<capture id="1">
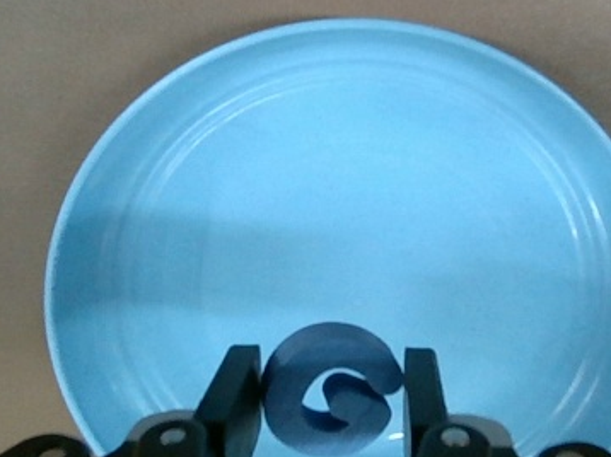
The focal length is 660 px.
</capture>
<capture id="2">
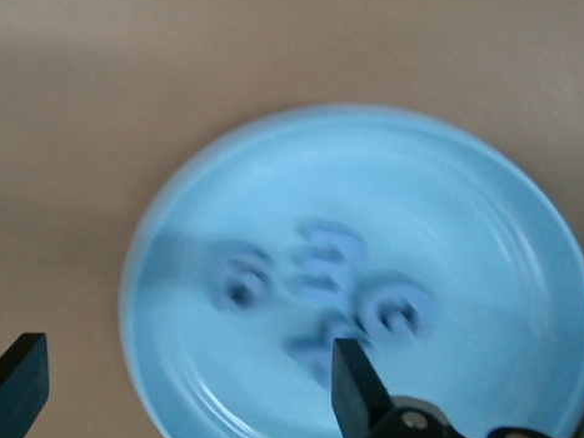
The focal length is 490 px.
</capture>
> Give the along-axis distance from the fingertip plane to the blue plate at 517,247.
6.1 centimetres
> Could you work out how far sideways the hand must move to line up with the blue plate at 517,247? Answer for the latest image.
14.7 centimetres to the right
